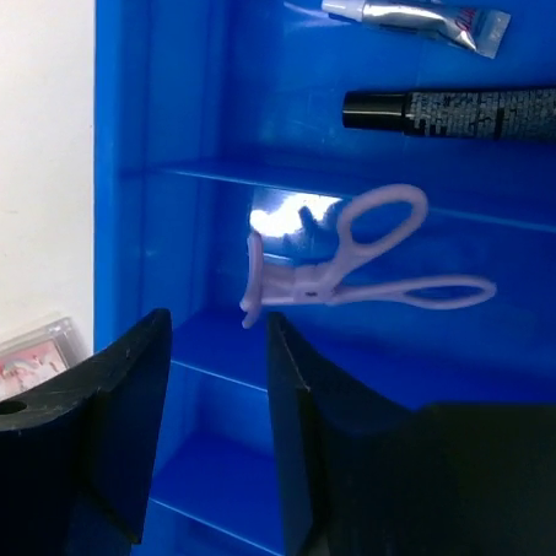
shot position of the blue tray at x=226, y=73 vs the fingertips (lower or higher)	higher
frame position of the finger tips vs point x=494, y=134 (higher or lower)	lower
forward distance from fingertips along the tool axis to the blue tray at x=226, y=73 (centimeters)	13.3
